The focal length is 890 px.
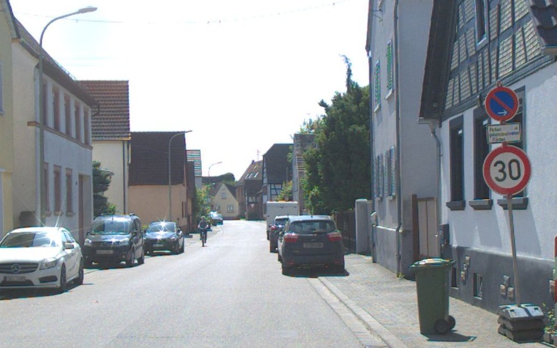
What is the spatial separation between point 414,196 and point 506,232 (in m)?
8.53

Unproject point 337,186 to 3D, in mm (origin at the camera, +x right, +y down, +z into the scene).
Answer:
(2528, 505, 38599)

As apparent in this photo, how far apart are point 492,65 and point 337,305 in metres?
5.05

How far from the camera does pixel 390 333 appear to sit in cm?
1180

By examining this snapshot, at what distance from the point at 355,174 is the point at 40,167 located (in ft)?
46.2

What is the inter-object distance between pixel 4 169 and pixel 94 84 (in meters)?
38.3

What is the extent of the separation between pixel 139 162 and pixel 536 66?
69619mm

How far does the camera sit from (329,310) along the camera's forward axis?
15169 mm

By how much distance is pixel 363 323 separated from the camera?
1334 centimetres

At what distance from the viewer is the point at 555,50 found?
10.5 meters

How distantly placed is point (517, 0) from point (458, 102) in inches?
148

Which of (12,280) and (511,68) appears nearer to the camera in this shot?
(511,68)

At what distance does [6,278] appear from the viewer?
1932 cm

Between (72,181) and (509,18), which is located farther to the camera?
(72,181)

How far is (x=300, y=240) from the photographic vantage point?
82.0 feet

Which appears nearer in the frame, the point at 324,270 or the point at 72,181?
the point at 324,270

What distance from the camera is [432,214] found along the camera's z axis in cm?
1974

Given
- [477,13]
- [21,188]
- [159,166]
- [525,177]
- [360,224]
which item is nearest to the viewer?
[525,177]

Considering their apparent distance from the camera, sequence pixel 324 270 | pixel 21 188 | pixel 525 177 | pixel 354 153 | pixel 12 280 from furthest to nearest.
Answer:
pixel 354 153, pixel 21 188, pixel 324 270, pixel 12 280, pixel 525 177

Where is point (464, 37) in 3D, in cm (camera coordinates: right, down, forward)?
(318, -222, 1547)

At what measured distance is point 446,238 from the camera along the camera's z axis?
17.0 m

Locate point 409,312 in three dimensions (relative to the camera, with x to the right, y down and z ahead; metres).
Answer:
(2.13, 2.15, 14.53)

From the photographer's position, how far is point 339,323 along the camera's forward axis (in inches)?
522
